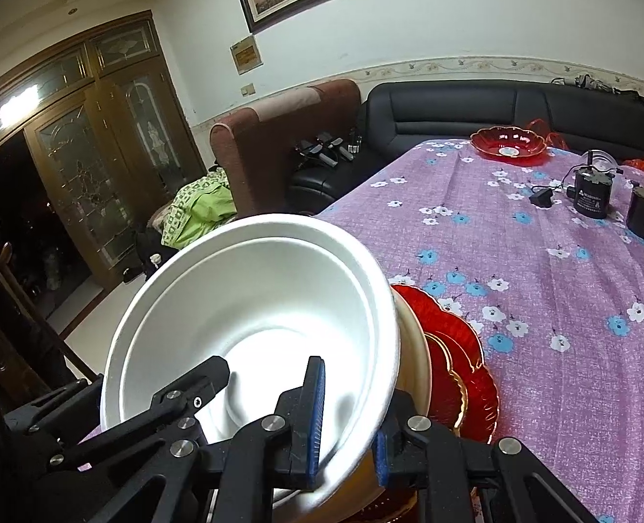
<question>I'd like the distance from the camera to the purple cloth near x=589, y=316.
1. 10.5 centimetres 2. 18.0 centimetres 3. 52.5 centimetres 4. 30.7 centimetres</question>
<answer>2</answer>
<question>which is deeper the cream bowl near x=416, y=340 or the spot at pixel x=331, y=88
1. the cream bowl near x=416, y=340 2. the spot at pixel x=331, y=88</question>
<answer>2</answer>
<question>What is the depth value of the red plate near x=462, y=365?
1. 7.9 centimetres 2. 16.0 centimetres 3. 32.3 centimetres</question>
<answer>2</answer>
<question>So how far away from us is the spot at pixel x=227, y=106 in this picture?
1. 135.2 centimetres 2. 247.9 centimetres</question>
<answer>2</answer>
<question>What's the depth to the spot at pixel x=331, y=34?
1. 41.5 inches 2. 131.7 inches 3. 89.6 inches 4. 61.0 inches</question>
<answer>4</answer>
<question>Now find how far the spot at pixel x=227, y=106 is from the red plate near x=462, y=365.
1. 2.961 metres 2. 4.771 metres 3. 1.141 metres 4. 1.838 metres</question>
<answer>1</answer>
